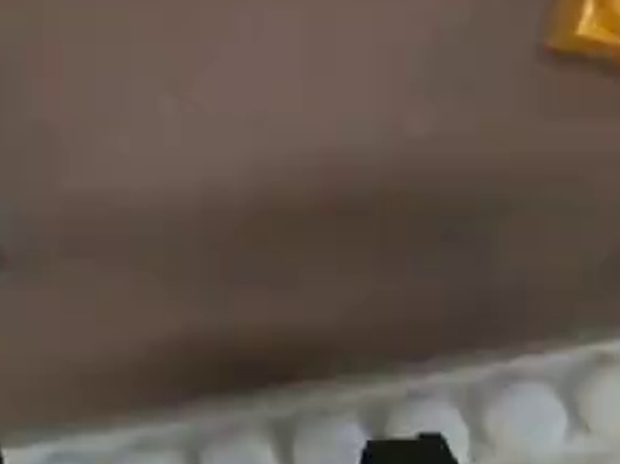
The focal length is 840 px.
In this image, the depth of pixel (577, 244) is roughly 311 mm.
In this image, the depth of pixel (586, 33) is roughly 268 mm.
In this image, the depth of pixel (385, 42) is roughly 305 mm.
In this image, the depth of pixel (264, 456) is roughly 282 mm.
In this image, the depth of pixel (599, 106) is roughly 307 mm.
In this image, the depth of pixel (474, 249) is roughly 312 mm.
